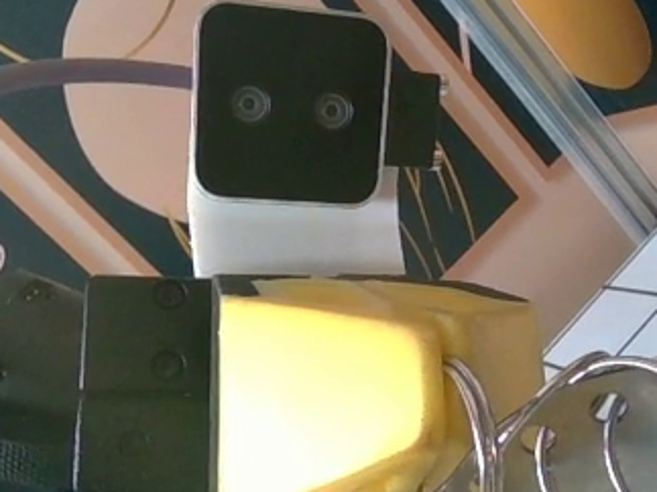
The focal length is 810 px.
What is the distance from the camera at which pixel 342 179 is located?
0.596ft

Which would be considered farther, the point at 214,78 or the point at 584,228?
the point at 584,228

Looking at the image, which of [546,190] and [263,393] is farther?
[546,190]

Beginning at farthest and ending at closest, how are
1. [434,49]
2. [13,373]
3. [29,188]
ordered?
[434,49], [29,188], [13,373]

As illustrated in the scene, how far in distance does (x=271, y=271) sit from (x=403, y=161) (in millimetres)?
40

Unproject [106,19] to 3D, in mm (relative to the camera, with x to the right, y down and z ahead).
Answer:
(-190, -195, 725)

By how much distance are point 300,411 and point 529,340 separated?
37mm

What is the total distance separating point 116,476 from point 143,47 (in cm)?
62.6

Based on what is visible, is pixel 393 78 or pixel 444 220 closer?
pixel 393 78

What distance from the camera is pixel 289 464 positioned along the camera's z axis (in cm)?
10.3

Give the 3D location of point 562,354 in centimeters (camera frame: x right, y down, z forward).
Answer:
(21.8, 10.1, 73.0)

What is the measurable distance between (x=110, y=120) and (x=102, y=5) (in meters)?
0.098

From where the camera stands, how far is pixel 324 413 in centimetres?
10.1

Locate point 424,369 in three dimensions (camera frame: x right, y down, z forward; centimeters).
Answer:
(1.1, 1.5, 9.5)

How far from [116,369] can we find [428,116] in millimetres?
90

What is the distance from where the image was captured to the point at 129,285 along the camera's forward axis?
167 mm

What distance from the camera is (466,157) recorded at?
2.634ft

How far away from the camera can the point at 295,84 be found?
0.177 meters

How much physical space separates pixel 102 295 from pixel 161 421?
28 mm

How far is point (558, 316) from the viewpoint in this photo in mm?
834

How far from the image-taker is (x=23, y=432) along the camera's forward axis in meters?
0.221

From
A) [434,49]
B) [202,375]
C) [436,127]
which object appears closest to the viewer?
[202,375]

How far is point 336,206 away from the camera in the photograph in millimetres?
184
